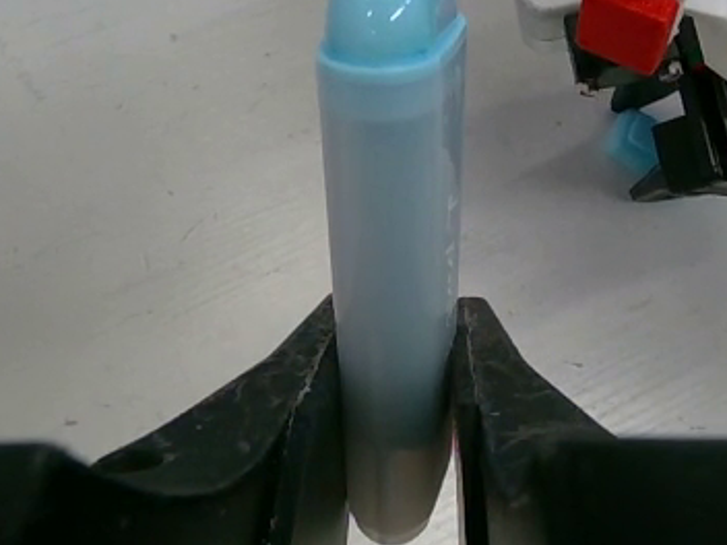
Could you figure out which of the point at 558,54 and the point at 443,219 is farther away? the point at 558,54
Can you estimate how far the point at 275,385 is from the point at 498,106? 25.1 cm
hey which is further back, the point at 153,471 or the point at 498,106 the point at 498,106
